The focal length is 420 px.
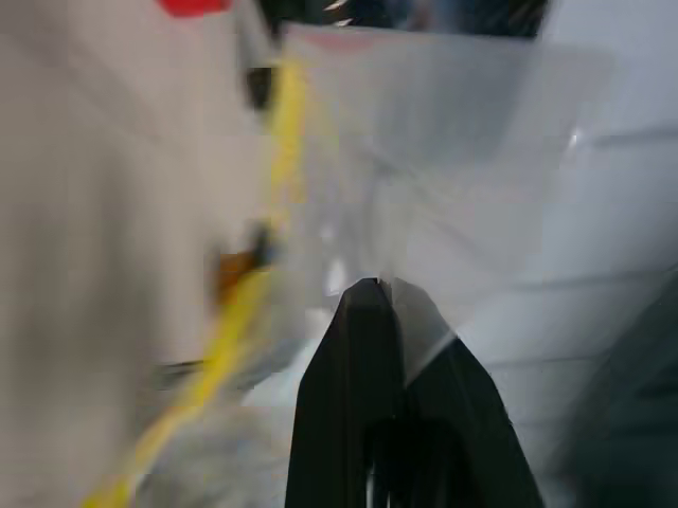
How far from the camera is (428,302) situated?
0.08m

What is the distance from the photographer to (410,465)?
61 mm

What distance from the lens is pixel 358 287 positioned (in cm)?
8.4

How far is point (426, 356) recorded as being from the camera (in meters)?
0.07

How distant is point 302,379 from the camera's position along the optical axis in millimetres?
68

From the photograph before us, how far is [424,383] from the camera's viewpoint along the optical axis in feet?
0.20

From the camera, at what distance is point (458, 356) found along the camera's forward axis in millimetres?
67

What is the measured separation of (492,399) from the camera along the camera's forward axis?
0.06 m

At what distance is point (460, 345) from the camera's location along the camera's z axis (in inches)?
2.75

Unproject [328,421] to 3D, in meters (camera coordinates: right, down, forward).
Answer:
(-0.001, 0.023, 0.059)
